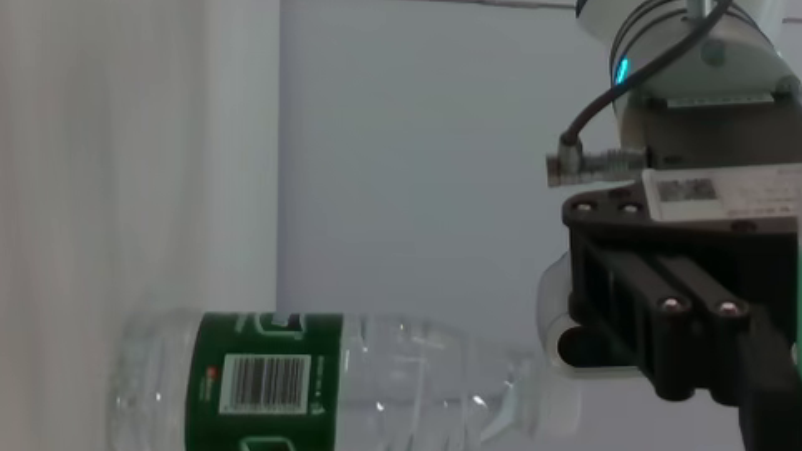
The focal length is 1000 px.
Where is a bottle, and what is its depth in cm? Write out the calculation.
Pixel: (233, 391)
Opposite edges: (112, 387), (578, 399)
Size in pixels = sqrt((578 - 112)^2 + (399 - 387)^2) = 466 px
Physical size ≈ 17.4 cm
Depth = focal length * physical size / size in pixels = 1000 * 17.4 / 466 = 37.3 cm
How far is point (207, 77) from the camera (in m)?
0.531
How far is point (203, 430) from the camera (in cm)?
37.0
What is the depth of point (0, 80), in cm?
26.4
